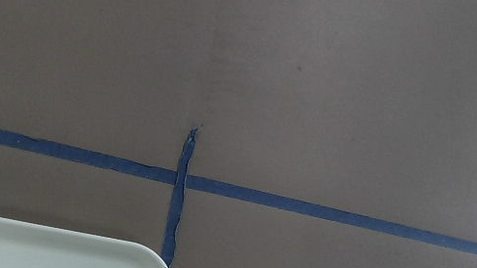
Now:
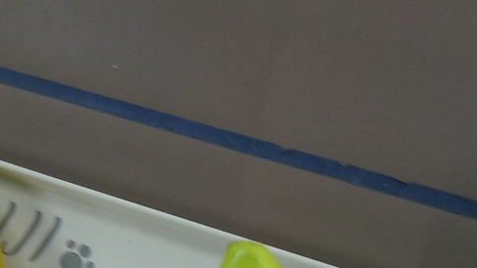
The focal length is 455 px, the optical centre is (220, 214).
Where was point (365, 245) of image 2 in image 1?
[0, 192]
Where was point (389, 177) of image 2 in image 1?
[19, 135]
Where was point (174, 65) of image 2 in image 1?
out of view
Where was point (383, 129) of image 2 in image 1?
[12, 94]
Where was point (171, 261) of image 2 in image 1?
out of view
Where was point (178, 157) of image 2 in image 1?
out of view
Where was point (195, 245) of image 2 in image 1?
out of view
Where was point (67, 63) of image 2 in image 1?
out of view
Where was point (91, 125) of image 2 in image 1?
out of view
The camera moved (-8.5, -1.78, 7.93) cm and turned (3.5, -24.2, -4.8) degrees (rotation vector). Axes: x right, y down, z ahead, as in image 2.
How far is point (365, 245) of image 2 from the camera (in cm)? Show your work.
In image 1: (0, 192)
Lens distortion: small
Without the rotation = (0, 192) rotated by (-3.5, 24.2, 4.8) degrees = (208, 212)
Shift in x = 208 − 365 = -157 px
Pixels from centre = 208 − 220 = -12 px
Depth = (focal length × move right − pixels from centre × move ahead) / shift = (455 × (-8.5) − (-12) × 7.93) / (-157) = (-3867.5 − (-95.16)) / (-157) = -3772.34 / (-157) = 24.0 cm
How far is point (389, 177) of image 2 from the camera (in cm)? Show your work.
In image 1: (19, 135)
Lens distortion: small
Without the rotation = (19, 135) rotated by (-3.5, 24.2, 4.8) degrees = (229, 162)
Shift in x = 229 − 389 = -160 px
Pixels from centre = 229 − 220 = 9 px
Depth = (focal length × move right − pixels from centre × move ahead) / shift = (455 × (-8.5) − 9 × 7.93) / (-160) = (-3867.5 − 71.37) / (-160) = -3938.87 / (-160) = 24.6 cm
